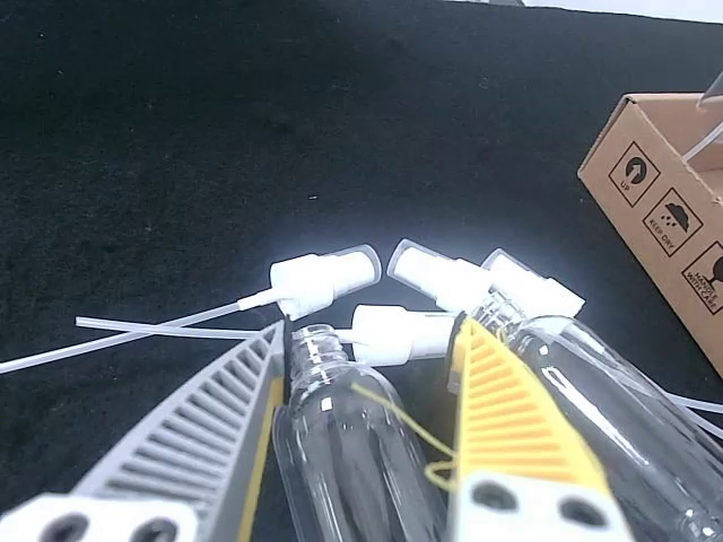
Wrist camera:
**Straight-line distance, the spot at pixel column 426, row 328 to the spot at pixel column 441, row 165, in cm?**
13.2 cm.

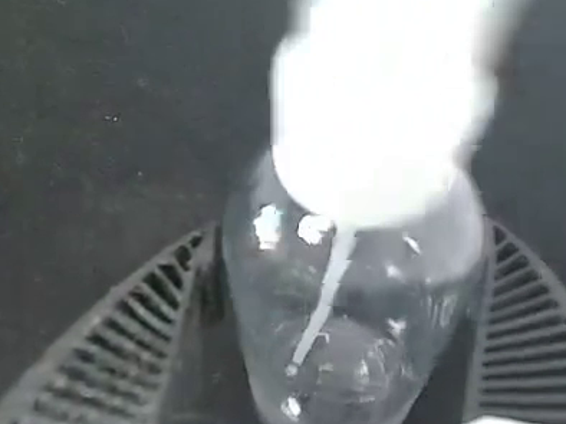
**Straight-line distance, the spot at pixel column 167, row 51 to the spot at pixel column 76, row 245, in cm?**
7.6 cm.

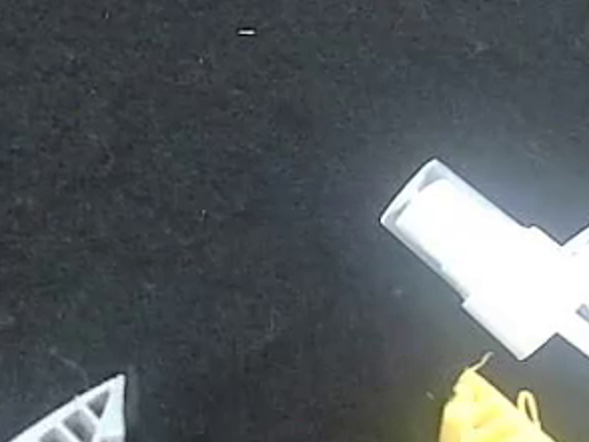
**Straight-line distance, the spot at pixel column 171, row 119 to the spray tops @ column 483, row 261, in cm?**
7.2 cm.

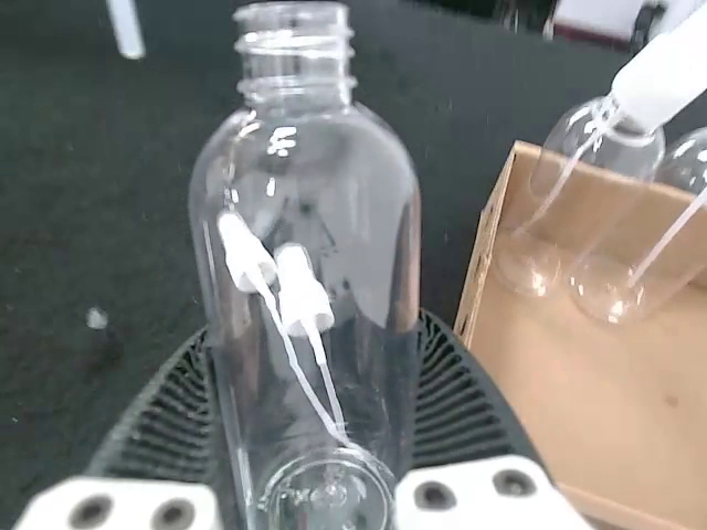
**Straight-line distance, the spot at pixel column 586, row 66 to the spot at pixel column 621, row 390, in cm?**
22.1 cm.

